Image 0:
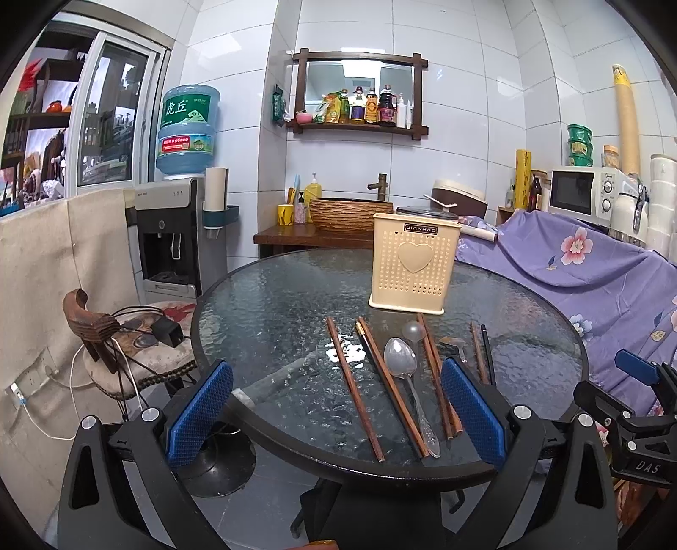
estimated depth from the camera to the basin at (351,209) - 101.2 cm
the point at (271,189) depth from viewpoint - 120.9 cm
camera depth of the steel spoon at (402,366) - 28.2 cm
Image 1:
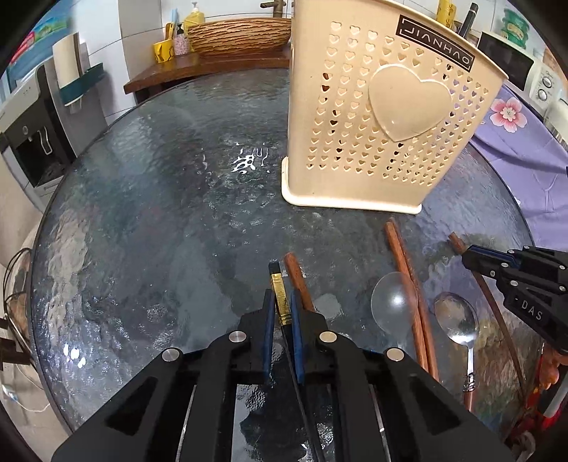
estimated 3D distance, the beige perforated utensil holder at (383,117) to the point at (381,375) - 12.7 cm
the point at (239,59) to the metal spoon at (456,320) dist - 75.7 cm
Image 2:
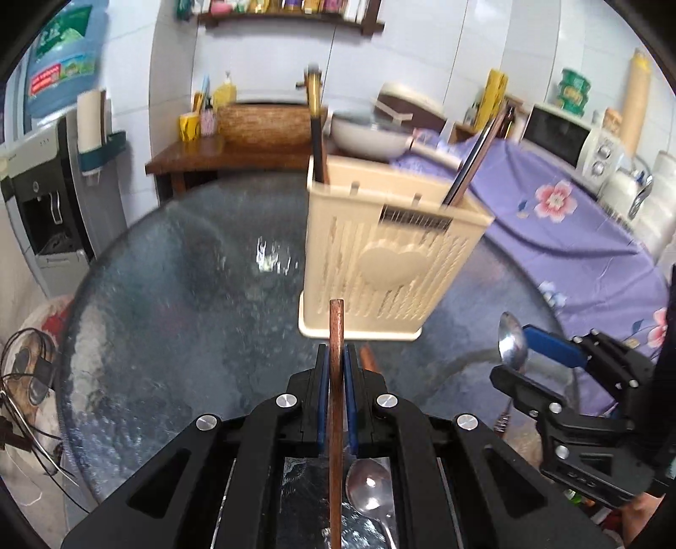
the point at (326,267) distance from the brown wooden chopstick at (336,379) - 10.2 cm
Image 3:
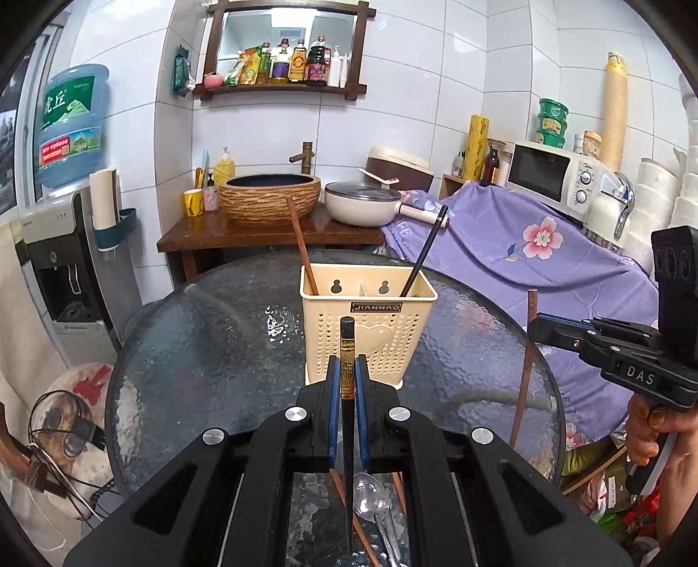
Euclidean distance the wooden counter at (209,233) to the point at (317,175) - 61.5 cm
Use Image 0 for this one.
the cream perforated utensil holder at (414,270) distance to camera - 41.2 cm
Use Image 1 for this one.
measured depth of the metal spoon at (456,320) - 12.3 cm
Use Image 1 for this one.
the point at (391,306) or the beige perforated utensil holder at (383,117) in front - the beige perforated utensil holder at (383,117)
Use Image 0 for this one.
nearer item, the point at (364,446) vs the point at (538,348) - the point at (364,446)
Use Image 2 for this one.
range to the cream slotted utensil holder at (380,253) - 18.8 cm
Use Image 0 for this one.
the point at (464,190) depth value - 113.4 cm
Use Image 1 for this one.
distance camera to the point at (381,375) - 6.0 cm
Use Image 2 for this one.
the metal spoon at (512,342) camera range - 13.9 cm
